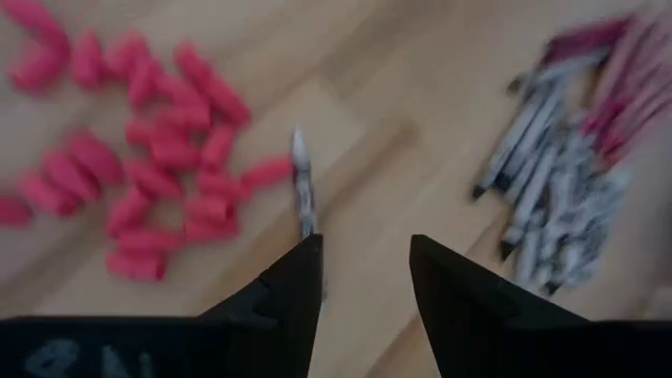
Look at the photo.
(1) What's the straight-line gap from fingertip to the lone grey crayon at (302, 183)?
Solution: 0.072 meters
